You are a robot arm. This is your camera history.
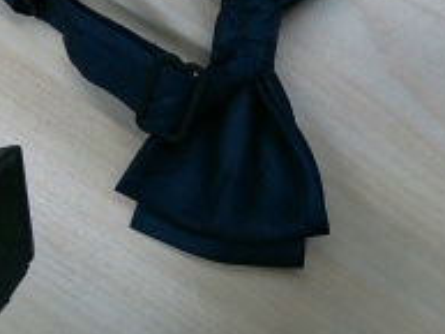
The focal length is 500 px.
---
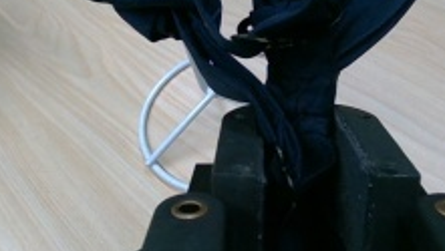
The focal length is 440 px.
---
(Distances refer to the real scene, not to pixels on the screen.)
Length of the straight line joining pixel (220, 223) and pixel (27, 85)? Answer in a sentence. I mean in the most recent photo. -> The actual distance between pixel (220, 223) and pixel (27, 85) is close to 15.0 inches.
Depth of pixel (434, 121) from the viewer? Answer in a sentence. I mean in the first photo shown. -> The image puts pixel (434, 121) at a depth of 5.5 inches.
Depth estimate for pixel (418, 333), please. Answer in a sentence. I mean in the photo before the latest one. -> Seen from the camera, pixel (418, 333) lies at a depth of 5.6 inches.
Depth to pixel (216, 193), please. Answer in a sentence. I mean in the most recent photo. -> Seen from the camera, pixel (216, 193) lies at a depth of 3.0 inches.
